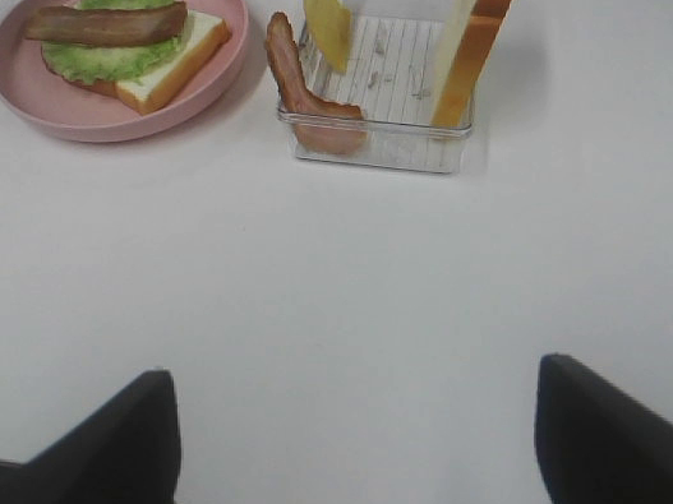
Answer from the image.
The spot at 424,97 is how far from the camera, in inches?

19.6

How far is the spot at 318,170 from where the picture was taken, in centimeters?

46.0

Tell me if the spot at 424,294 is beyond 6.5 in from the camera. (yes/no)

Yes.

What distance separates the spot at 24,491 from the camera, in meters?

0.079

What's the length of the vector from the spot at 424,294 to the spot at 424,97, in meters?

0.177

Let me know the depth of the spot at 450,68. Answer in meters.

0.413

